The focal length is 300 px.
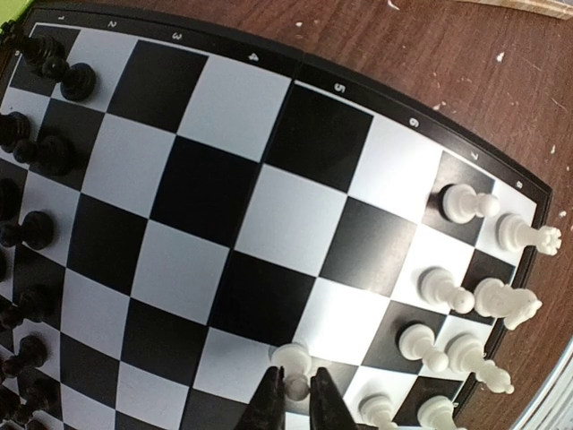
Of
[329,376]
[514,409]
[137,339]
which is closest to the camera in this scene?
[329,376]

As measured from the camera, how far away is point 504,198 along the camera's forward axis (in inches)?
4.48

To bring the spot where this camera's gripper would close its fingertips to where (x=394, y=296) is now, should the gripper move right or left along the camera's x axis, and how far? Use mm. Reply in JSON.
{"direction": "right", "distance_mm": 38}

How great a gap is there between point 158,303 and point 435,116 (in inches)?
5.13

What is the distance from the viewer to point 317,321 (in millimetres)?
110

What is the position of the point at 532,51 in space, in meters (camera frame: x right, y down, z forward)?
(0.146, -0.106, 0.125)

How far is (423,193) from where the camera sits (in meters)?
0.109

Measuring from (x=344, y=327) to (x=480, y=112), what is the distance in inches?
4.80

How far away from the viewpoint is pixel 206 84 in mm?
97

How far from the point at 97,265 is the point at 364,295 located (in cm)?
10.4

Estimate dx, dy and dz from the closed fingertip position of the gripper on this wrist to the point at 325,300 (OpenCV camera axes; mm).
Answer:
(10, -25, 16)

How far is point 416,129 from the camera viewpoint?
4.18 inches

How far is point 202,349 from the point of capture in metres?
0.107

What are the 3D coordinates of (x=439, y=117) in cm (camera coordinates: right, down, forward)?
(5.8, -4.3, 10.8)

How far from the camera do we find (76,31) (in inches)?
3.41

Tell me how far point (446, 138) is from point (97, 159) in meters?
0.136

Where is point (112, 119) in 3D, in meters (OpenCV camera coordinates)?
(-0.068, -0.039, 0.094)

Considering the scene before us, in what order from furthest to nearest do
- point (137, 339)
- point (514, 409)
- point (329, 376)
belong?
point (514, 409) > point (137, 339) > point (329, 376)

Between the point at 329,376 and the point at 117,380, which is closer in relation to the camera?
the point at 329,376

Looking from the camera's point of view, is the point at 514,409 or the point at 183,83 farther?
the point at 514,409

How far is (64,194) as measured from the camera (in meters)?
0.094

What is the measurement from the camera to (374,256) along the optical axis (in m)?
0.110

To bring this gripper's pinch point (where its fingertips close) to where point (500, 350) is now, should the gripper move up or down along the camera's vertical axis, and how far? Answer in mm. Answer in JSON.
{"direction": "down", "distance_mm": 24}

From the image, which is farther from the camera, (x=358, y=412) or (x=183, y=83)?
(x=358, y=412)

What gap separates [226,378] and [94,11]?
0.541ft

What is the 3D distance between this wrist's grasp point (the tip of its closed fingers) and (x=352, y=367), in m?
0.032

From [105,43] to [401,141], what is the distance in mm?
124
